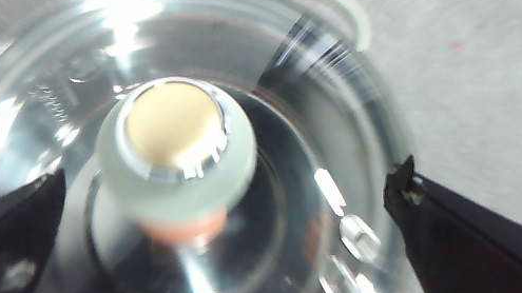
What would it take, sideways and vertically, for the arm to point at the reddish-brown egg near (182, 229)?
2.0 cm left, 5.9 cm down
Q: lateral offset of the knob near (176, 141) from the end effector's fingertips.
2.1 cm left
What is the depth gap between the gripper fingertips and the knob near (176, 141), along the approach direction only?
~5.6 cm
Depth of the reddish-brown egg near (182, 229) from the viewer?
~20.8 cm
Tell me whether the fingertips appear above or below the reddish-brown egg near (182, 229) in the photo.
above
